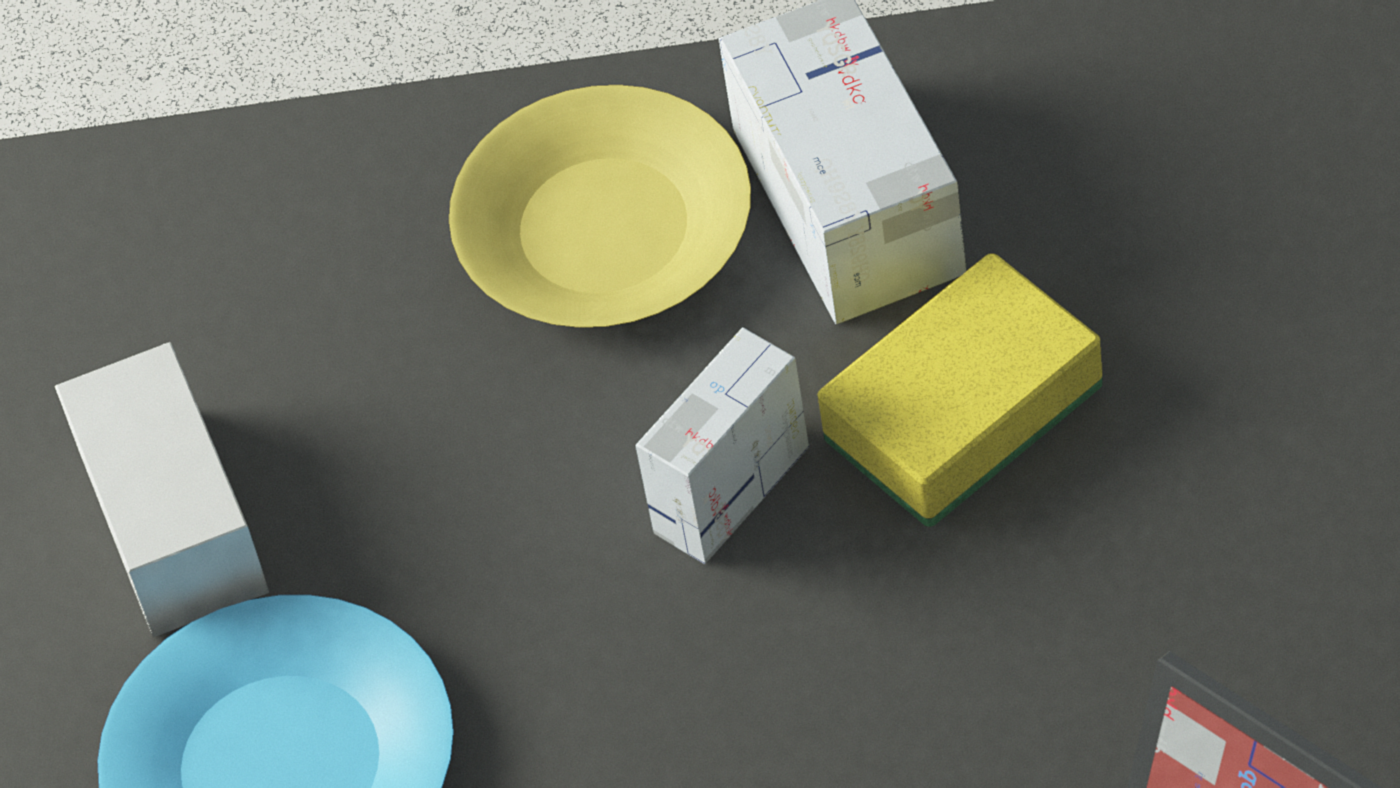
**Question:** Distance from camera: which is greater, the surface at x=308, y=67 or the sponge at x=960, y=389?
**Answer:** The surface at x=308, y=67

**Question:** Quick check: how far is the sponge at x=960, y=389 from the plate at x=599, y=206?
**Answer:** 0.23 m

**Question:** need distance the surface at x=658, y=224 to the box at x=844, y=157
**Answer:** 0.12 m

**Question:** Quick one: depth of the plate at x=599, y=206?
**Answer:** 2.32 m

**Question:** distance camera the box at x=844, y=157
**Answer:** 2.23 m

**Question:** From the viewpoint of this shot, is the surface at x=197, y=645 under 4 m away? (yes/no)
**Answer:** Yes

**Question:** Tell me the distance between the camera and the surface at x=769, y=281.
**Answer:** 2.28 m

